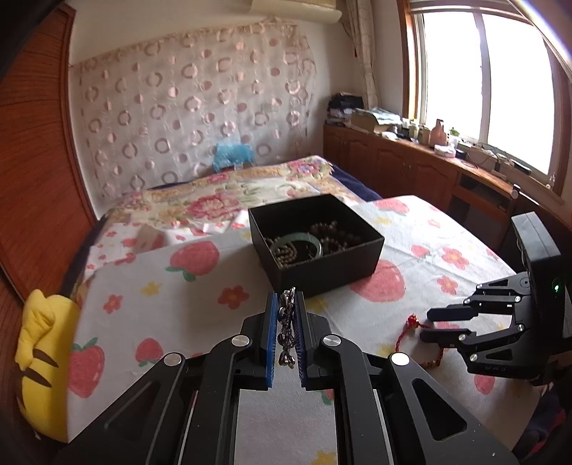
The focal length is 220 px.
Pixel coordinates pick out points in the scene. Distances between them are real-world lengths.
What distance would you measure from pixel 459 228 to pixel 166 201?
1301 mm

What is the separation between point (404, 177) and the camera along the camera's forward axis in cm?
136.5

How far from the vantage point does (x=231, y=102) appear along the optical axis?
1643 millimetres

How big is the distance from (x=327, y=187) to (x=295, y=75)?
1.377 m

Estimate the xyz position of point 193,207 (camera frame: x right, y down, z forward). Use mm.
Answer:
(-472, -184, 1046)

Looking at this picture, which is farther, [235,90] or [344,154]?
[344,154]

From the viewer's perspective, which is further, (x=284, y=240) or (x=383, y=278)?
(x=284, y=240)

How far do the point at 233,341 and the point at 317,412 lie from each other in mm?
125

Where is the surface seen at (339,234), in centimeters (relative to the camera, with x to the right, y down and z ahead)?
(7.5, -1.2, 29.9)

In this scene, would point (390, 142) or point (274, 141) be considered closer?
point (390, 142)

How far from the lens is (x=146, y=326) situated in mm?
201

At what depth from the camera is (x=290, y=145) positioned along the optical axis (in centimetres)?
203.9

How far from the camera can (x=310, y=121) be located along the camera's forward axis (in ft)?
6.506

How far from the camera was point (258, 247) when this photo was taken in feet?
0.894

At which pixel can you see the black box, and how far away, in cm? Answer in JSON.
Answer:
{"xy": [316, 243], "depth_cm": 27.0}

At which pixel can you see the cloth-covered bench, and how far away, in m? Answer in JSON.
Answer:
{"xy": [200, 315], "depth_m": 0.220}

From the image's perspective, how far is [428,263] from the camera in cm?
27.2

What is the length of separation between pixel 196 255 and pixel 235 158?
178.6cm

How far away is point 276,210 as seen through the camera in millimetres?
302
